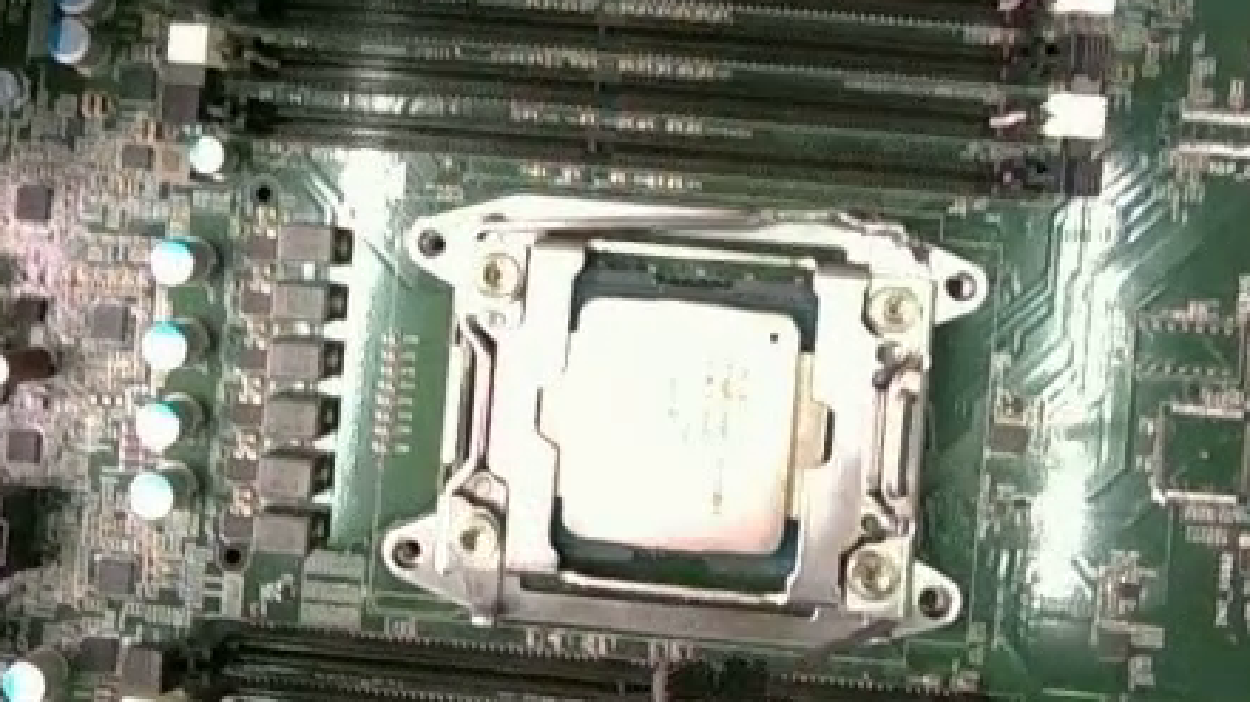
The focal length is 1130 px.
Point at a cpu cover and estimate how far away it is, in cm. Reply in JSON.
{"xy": [683, 251], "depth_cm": 19.9}
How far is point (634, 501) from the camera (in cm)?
19.3
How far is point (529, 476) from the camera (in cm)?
19.5
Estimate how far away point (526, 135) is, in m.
0.201
